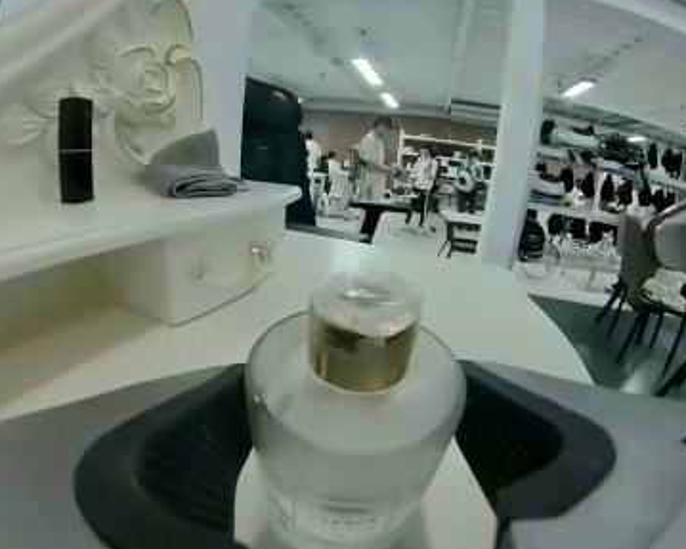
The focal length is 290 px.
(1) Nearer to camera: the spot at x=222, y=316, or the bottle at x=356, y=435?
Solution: That's the bottle at x=356, y=435.
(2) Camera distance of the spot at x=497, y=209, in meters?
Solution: I'd estimate 2.04 meters.
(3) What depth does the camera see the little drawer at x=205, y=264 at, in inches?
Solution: Looks like 8 inches.
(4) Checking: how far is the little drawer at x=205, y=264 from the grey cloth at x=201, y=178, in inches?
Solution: Straight line: 3 inches.
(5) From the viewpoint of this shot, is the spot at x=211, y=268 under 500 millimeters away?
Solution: Yes
